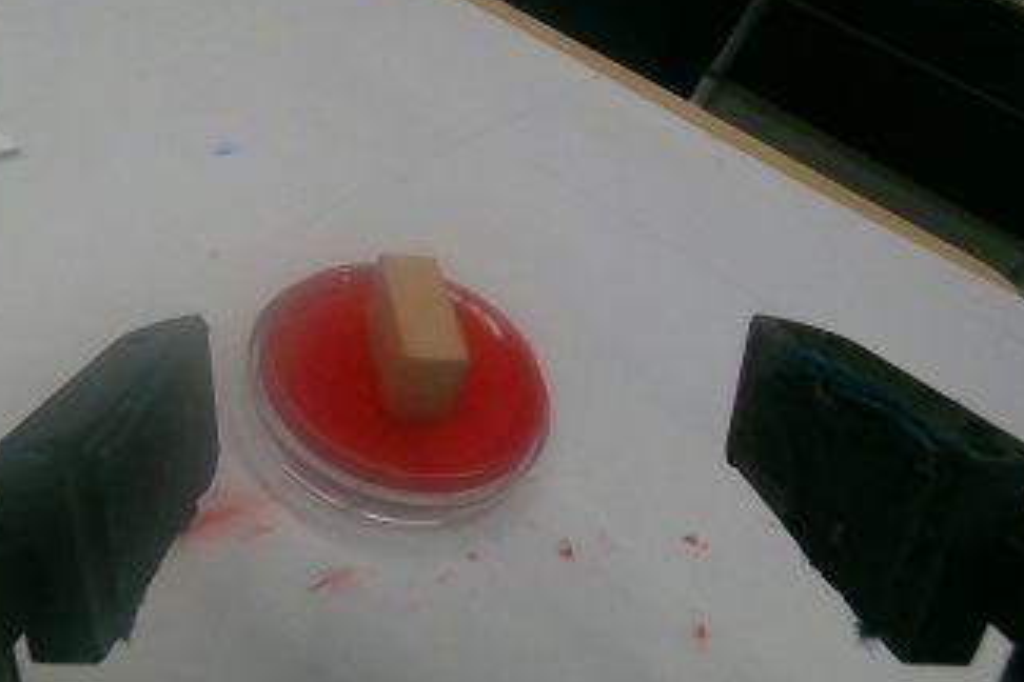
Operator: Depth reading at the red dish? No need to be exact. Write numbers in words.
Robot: One hundred sixty-five millimetres.
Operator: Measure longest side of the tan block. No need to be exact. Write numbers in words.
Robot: Forty-one millimetres.
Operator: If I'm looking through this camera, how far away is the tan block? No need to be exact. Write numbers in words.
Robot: One hundred fifty-two millimetres.
